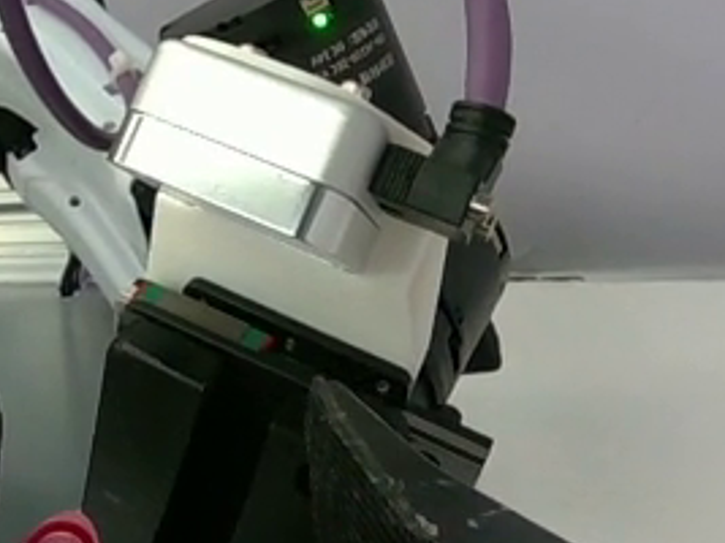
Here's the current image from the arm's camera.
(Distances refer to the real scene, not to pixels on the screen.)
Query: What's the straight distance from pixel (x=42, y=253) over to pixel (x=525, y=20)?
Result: about 43.4 cm
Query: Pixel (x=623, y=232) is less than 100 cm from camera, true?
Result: yes
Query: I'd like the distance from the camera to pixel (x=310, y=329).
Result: about 21.0 cm
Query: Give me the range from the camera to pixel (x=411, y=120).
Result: about 27.6 cm
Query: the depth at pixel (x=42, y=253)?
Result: about 86.9 cm
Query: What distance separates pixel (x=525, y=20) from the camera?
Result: about 69.1 cm
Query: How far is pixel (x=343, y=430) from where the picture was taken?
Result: about 12.7 cm
